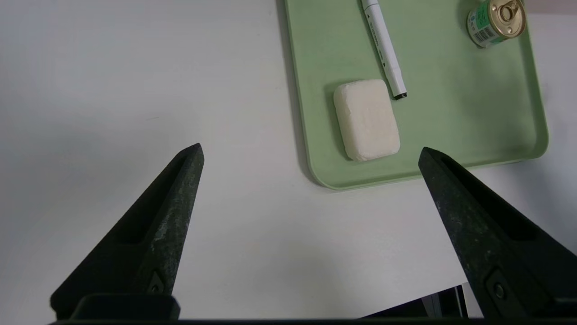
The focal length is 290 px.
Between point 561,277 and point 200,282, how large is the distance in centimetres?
26.4

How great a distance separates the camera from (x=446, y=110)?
0.380m

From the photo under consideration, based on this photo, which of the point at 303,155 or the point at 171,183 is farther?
the point at 303,155

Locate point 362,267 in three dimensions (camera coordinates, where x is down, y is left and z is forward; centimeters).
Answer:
(11.5, -8.3, 32.3)

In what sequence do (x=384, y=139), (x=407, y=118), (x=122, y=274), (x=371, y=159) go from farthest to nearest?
(x=407, y=118)
(x=371, y=159)
(x=384, y=139)
(x=122, y=274)

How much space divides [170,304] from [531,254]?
8.8 centimetres

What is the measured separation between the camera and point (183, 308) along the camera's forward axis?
10.42 inches

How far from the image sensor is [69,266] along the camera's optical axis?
0.242 metres

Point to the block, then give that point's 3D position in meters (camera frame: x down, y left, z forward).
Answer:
(367,118), at (-0.049, -0.085, 0.311)

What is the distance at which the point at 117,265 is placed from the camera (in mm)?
69

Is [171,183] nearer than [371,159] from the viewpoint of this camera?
Yes

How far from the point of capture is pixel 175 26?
288 millimetres

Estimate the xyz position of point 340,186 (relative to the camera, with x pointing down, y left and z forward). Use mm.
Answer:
(24, -58, 322)

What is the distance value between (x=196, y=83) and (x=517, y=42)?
0.475 m

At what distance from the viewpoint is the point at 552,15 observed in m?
0.471

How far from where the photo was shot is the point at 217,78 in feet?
0.969

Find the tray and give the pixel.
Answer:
(451, 149)

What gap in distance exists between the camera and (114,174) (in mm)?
259

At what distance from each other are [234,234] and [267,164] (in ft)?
0.252
